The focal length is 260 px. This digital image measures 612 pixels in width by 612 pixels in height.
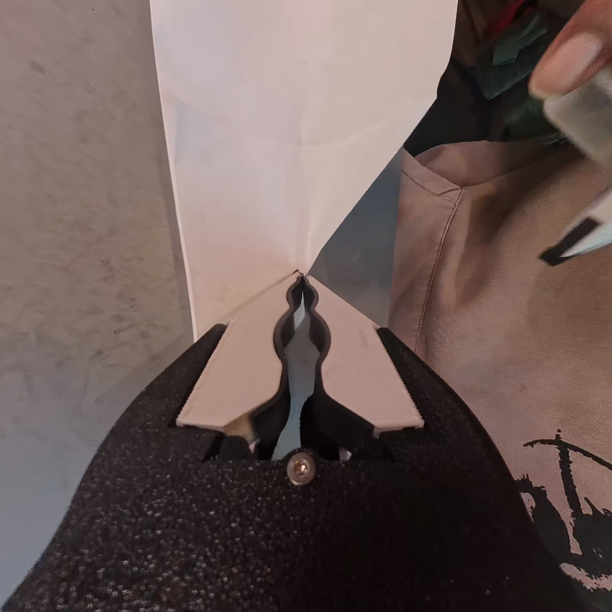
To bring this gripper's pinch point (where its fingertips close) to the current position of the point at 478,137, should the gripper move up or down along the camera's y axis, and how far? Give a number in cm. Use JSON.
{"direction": "up", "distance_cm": 86.0}

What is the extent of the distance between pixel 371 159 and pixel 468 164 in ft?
0.73

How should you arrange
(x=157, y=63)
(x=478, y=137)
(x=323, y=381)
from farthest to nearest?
(x=478, y=137), (x=157, y=63), (x=323, y=381)

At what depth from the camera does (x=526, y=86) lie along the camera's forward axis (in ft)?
3.79

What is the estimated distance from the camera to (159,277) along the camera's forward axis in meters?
0.11

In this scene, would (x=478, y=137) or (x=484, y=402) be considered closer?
(x=484, y=402)

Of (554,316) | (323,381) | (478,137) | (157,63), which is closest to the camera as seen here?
(323,381)

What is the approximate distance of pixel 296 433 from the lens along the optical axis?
0.16m

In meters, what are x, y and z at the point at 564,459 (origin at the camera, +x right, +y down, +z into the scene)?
(0.175, 0.104, 0.174)

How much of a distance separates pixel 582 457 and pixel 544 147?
0.922ft

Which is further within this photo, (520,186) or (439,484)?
(520,186)

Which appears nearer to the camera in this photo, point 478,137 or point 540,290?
point 540,290

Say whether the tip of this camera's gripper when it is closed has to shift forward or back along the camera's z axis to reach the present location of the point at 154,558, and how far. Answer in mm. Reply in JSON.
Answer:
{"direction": "back", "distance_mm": 112}

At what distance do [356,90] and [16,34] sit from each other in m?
0.14

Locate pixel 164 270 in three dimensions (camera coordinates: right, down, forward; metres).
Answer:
(-0.062, -0.015, 0.113)

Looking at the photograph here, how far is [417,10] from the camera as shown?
126mm

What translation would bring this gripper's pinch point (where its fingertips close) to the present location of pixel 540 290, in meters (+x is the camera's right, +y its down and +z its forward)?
(0.176, 0.003, 0.040)

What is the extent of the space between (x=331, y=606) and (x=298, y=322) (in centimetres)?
12.2

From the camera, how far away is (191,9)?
113mm

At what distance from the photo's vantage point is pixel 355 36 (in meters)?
0.13

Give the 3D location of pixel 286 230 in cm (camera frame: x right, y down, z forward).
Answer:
(-1.1, -4.3, 14.8)

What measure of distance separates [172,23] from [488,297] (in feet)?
0.83

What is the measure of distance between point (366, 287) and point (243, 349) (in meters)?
0.12

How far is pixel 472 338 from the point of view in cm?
20.9

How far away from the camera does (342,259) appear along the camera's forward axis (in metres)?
0.17

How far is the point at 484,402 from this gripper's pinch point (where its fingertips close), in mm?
175

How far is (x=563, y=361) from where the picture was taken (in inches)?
7.09
